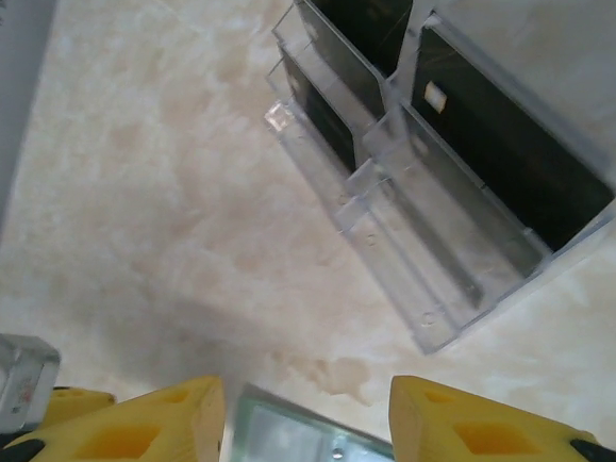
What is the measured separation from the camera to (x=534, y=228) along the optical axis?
6.07 inches

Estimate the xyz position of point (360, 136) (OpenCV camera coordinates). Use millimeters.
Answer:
(27, -49, 218)

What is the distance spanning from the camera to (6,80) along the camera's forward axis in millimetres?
580

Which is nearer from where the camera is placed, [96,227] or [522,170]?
[522,170]

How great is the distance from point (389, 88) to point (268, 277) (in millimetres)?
173

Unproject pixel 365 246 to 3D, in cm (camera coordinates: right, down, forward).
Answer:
(3.8, 1.0, 28.1)

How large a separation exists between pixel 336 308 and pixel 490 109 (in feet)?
0.577

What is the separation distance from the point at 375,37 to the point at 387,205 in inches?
4.33

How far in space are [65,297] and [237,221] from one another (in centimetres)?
24.6

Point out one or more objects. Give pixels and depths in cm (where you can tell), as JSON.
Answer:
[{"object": "clear acrylic rack", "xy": [443, 277]}, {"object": "credit cards", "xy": [501, 142], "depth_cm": 14.5}]

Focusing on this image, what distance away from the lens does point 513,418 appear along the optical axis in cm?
7.0

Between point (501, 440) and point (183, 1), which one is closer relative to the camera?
point (501, 440)

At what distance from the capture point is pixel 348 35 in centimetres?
21.7

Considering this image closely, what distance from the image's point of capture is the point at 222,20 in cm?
38.9

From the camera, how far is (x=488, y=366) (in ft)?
0.761

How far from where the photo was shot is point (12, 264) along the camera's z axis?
0.518 m

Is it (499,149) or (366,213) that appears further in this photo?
(366,213)

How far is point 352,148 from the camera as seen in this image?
0.750 ft
